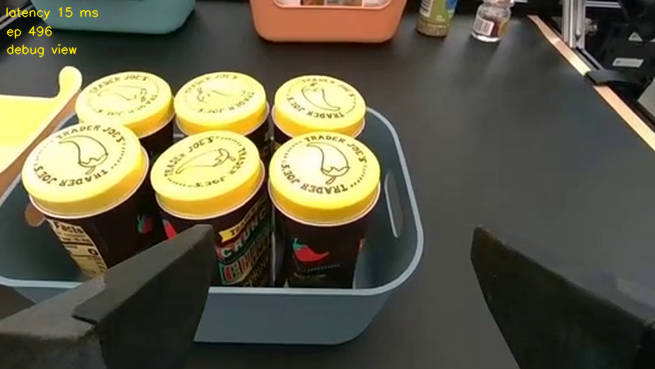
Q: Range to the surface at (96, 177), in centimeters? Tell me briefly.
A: 15.9cm, roughly.
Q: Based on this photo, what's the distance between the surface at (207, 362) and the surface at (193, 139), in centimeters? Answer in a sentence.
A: I get 12.4cm.
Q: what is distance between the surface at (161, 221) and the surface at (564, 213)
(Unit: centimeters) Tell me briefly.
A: Around 29.8cm.
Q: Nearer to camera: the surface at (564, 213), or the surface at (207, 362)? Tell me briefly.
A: Should be the surface at (207, 362).
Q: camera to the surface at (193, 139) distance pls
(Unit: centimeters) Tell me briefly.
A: About 18.9cm.
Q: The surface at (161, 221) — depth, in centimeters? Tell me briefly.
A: Maybe 19.2cm.
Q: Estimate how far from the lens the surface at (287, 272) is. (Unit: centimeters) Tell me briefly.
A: Maybe 20.5cm.
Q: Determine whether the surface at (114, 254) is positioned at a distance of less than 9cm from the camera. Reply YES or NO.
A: NO
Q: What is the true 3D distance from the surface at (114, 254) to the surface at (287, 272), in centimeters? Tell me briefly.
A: 8.4cm
